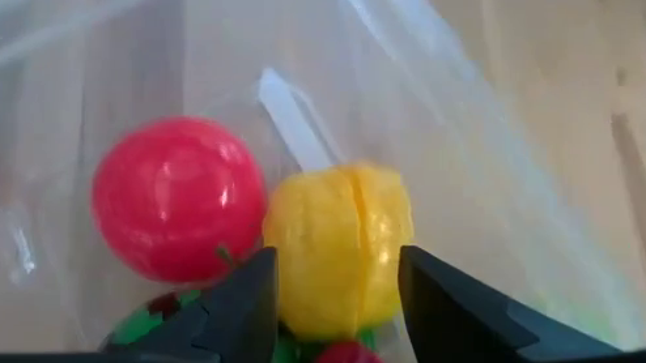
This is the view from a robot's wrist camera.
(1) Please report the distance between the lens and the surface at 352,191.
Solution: roughly 0.112 m
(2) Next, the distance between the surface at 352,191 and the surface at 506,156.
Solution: roughly 0.095 m
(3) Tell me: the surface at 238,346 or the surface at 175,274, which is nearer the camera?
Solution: the surface at 238,346
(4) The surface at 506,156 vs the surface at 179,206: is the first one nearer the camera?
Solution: no
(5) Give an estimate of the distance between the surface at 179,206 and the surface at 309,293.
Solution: roughly 0.050 m
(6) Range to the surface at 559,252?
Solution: roughly 0.167 m
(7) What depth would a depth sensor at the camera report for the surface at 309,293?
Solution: roughly 0.106 m
